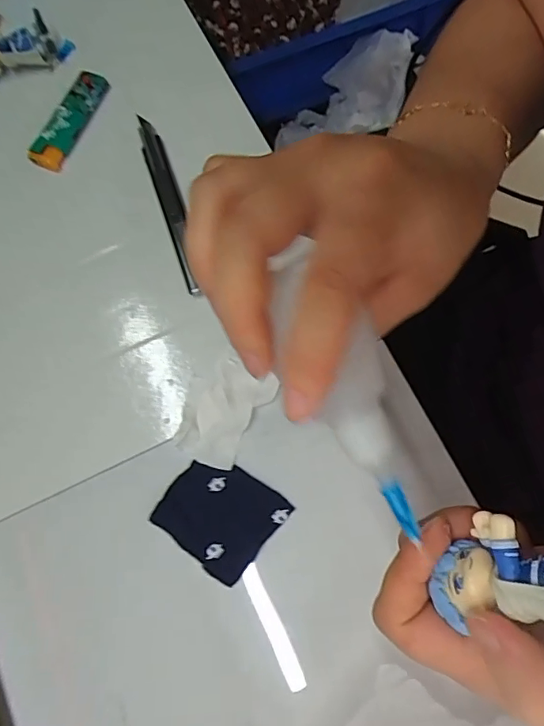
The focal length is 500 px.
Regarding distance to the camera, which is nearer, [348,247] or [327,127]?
[348,247]

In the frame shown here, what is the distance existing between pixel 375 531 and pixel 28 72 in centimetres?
39.5

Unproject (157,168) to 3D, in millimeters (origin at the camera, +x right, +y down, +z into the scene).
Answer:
(-77, -131, 334)

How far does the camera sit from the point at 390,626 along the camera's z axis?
0.545 ft

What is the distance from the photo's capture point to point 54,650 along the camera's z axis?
0.36 metres

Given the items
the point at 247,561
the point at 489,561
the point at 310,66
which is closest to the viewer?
the point at 489,561

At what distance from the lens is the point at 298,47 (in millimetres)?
721

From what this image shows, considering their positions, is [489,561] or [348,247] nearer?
[348,247]

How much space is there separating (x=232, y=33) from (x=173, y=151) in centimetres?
44.0

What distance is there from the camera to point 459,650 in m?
0.16

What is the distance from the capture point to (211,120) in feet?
1.82

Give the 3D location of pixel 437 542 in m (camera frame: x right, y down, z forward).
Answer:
(0.055, 0.060, 0.166)

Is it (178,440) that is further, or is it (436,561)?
(178,440)

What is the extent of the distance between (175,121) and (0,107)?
0.722 feet

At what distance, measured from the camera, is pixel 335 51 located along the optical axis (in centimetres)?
74.3

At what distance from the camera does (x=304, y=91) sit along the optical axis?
31.31 inches

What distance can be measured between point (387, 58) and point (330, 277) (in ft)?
2.44

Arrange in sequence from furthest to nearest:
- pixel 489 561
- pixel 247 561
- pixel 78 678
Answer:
pixel 78 678 → pixel 247 561 → pixel 489 561

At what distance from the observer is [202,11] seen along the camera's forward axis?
0.87 m

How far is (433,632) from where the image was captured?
160 millimetres

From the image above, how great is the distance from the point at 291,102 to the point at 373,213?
2.523 ft

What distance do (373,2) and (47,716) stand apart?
1099 mm

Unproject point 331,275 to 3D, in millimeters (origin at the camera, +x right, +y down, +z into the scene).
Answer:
(16, -24, 134)
